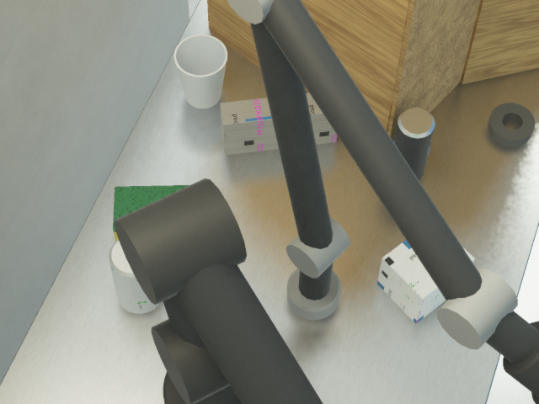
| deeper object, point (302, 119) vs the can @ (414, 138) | the can @ (414, 138) |
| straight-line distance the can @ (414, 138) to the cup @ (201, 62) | 1.2 feet |
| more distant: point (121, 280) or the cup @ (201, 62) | the cup @ (201, 62) |
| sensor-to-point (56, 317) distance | 5.5 feet |
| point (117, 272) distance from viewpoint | 5.2 feet |
